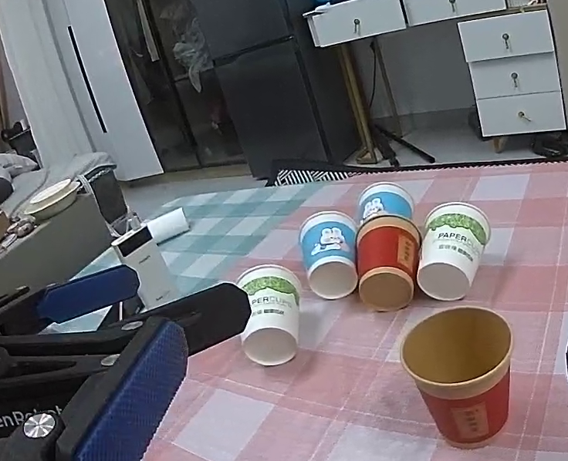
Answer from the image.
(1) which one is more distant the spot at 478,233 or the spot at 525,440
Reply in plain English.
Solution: I think the spot at 478,233.
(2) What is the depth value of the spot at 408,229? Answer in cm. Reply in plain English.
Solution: 49.0 cm from the camera.
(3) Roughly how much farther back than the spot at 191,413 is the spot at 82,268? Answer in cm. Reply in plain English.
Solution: Around 80.1 cm deeper.
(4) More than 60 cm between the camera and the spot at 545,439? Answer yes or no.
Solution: no
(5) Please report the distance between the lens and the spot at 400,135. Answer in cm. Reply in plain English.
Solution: That's 236.1 cm.
